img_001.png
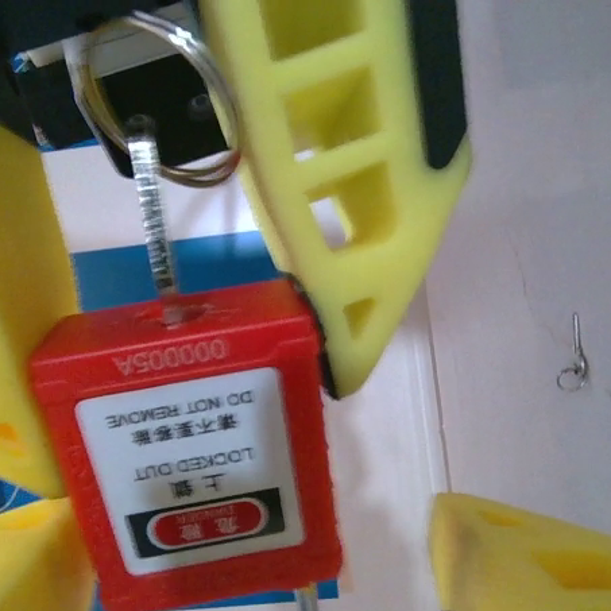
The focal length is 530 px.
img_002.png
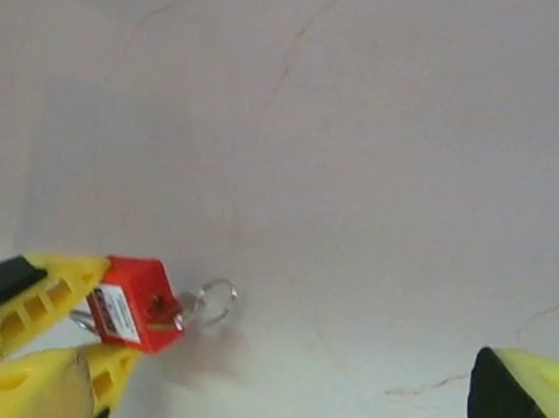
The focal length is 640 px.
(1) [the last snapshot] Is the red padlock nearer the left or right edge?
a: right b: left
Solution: b: left
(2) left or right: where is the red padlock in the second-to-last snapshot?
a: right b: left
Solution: b: left
